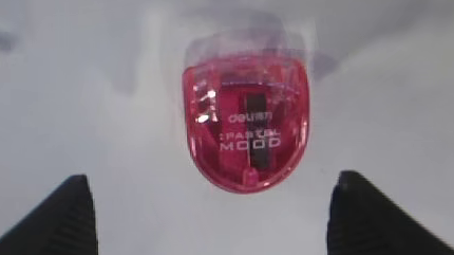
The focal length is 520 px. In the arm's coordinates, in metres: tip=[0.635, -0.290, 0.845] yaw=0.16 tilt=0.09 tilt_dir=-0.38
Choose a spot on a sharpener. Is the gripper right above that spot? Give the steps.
Sharpener: pixel (247, 123)
Spot straight below the gripper: (200, 122)
Offset right in the image ~ 0.014 m
Offset up in the image ~ 0.000 m
Image right, in the arm's axes = (cos(yaw), sin(yaw)) = (cos(0.16), sin(0.16)) = (0.987, 0.159)
Image up, in the arm's axes = (-sin(yaw), cos(yaw)) = (-0.159, 0.987)
Move = offset right * image right + offset up * image up = 0.014 * (0.987, 0.159) + 0.000 * (-0.159, 0.987) = (0.014, 0.002) m
Target = tip + move = (0.635, -0.290) + (0.014, 0.002) = (0.649, -0.288) m
Length of the move = sqrt(0.014**2 + 0.002**2) = 0.014 m
Lined up (within 0.02 m)? 0.014 < 0.02, so yes
